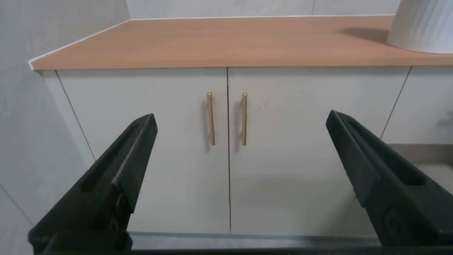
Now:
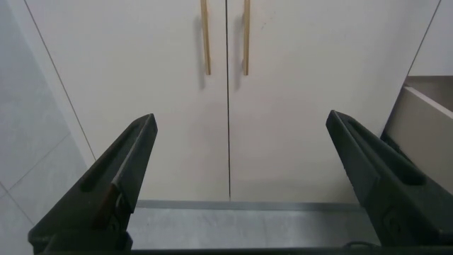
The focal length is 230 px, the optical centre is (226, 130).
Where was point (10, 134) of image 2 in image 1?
[48, 196]
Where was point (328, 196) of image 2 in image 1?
[317, 230]
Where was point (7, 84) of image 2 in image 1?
[46, 155]
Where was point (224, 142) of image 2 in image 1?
[225, 189]
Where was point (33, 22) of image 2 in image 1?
[66, 102]
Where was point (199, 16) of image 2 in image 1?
[205, 101]
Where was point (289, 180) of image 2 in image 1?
[282, 218]
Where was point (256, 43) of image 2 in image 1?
[253, 120]
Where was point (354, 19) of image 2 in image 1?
[334, 104]
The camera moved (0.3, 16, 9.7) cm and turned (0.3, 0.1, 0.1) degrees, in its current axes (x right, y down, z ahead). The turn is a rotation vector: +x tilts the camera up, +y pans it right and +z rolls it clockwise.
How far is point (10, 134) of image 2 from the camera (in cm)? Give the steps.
Same point in image 1: (48, 196)
Lens distortion: too large to triangulate
Estimated depth ≈ 47.1 cm
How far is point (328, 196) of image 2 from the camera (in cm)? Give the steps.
Same point in image 1: (317, 230)
Lens distortion: small
Corrected for the turn = (317, 230) rotated by (-0.3, -0.1, -0.1) degrees = (317, 231)
Disparity in y = 231 − 196 = 35 px
Pixels from centre = 231 − 130 = 101 px
Depth = (focal length × move down − pixels from centre × move ahead) / disparity = (230 × 16 − 101 × 9.7) / 35 = (3680 − 979.7) / 35 = 2700.3 / 35 = 77.2 cm
